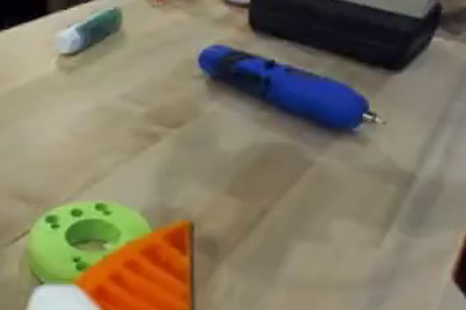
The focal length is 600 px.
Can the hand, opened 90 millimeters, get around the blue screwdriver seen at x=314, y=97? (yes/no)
yes
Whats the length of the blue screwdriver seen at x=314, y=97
It's about 21.4 centimeters long.
